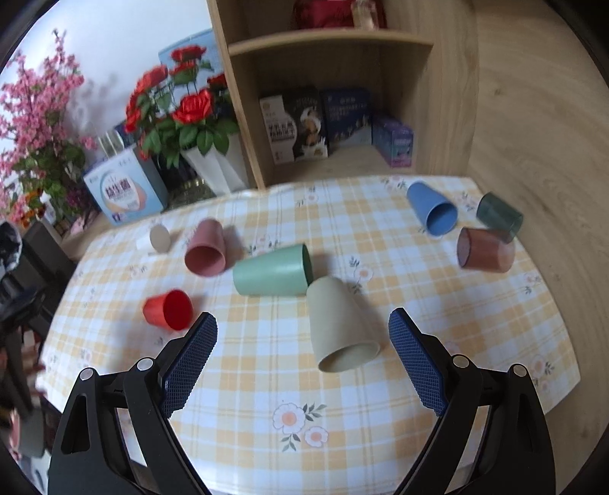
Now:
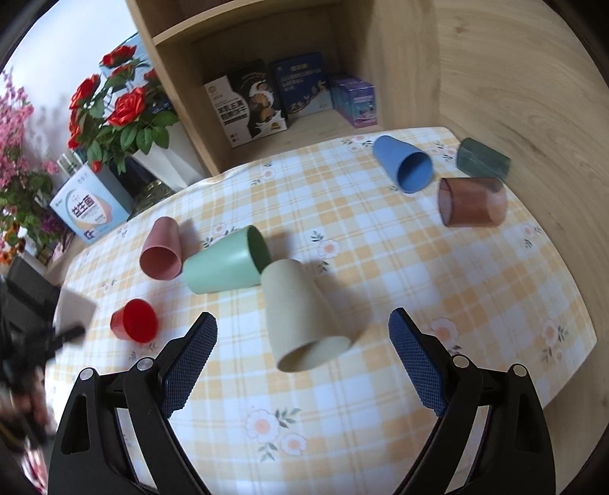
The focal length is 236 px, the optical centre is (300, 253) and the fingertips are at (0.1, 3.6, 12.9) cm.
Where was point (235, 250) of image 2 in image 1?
[288, 262]
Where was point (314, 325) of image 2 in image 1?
[351, 334]
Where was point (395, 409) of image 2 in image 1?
[405, 412]
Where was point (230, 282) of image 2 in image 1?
[278, 289]
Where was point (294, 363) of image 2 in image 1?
[328, 365]
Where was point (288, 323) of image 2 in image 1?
[330, 330]
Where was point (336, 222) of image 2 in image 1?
[371, 252]
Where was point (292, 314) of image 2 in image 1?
[334, 323]
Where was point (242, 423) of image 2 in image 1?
[269, 415]
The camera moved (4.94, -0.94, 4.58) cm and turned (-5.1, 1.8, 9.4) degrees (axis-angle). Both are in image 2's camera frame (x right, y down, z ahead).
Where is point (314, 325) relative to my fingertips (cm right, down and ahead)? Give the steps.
Match in image 1: (351, 334)
Lens distortion: too large to triangulate
Depth ~ 18.5 cm
Right of the camera ~ 1.1 cm
Down from the camera ~ 5.9 cm
From the fingertips = (right, down, depth) - fingertips = (1.1, 5.9, 18.5) - (0.1, 3.6, 12.9) = (1.0, 2.3, 5.6) cm
Between the fingers? no
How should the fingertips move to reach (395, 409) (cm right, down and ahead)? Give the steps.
Match in image 1: (405, 412)
Lens distortion: too large to triangulate
Depth ~ 17.8 cm
Right of the camera ~ 9.2 cm
Down from the camera ~ 15.2 cm
From the fingertips = (right, down, depth) - fingertips = (9.2, 15.2, 17.8) - (0.1, 3.6, 12.9) = (9.1, 11.6, 4.9) cm
Between the fingers? no
